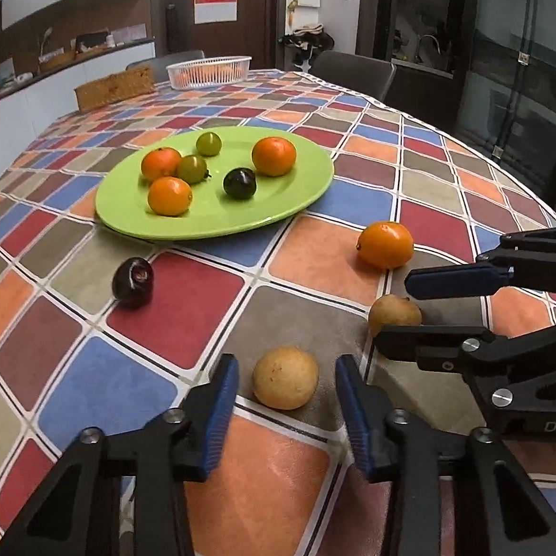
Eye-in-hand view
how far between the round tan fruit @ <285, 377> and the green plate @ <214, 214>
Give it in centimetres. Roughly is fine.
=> My estimate is 14 cm.
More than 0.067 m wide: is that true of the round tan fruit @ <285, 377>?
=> no
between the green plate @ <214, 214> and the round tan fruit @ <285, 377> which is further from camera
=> The green plate is more distant.
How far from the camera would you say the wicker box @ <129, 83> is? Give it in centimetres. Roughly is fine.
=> Approximately 63 cm.
